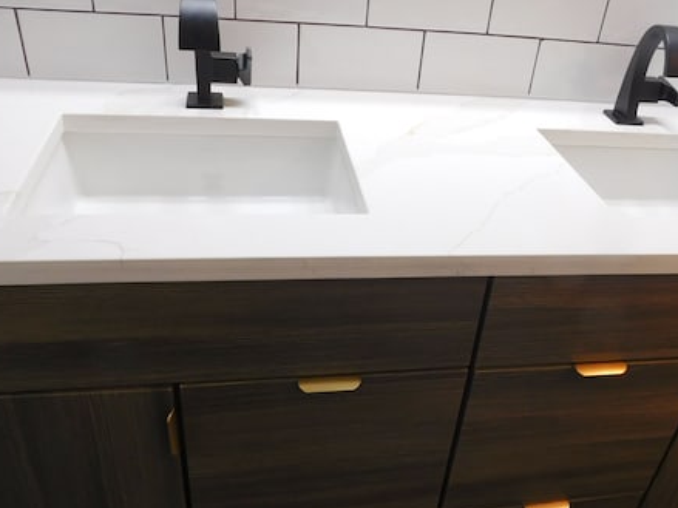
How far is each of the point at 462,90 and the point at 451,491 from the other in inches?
28.8

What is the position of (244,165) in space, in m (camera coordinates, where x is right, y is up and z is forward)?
(-0.16, 0.15, 1.16)

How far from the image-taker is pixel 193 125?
1118mm

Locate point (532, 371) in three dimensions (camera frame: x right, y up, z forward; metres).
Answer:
(0.27, -0.17, 0.91)

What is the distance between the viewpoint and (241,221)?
0.82m

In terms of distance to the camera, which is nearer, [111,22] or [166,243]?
[166,243]

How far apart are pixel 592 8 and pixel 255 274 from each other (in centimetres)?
85

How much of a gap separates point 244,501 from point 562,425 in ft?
1.62

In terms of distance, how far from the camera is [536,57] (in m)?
1.25

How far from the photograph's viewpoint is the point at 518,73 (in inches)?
49.8

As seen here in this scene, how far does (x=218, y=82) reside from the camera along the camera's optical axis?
3.66 ft

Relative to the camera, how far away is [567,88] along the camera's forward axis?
128 centimetres

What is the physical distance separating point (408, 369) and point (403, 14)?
2.15 feet

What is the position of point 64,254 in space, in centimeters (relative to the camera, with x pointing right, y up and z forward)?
(-29, 0, 73)

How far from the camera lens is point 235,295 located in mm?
786

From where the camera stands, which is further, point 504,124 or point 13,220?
point 504,124

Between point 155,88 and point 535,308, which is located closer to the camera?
point 535,308

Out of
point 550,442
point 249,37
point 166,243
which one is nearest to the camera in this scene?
point 166,243

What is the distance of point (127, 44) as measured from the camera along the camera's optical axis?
118 centimetres

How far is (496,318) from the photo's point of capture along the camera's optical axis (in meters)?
0.85

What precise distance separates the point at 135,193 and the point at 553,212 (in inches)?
26.8

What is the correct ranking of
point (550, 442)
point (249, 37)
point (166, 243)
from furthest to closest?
1. point (249, 37)
2. point (550, 442)
3. point (166, 243)

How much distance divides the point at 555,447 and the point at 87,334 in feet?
2.29
